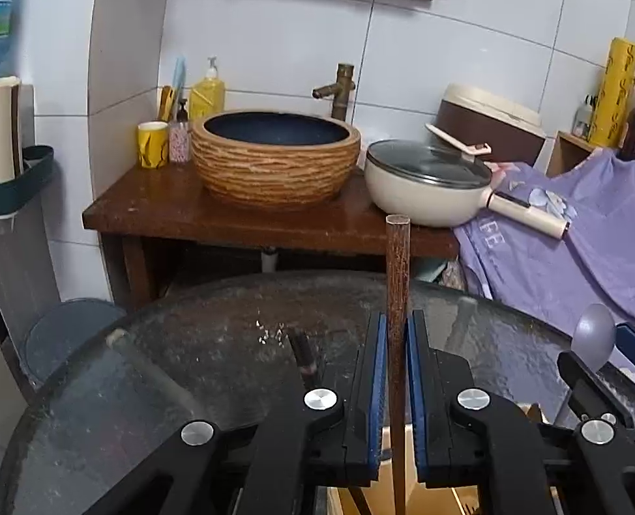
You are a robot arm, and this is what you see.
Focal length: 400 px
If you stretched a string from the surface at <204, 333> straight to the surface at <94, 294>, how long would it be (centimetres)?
The distance is about 59.7 centimetres.
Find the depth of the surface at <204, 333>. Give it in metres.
Roughly 0.498 metres.
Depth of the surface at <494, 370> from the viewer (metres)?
It's roughly 0.471 metres from the lens.
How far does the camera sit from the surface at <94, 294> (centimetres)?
Maybe 91.1 centimetres.
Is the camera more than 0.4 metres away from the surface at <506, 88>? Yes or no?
Yes
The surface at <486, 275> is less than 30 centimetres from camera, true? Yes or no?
No
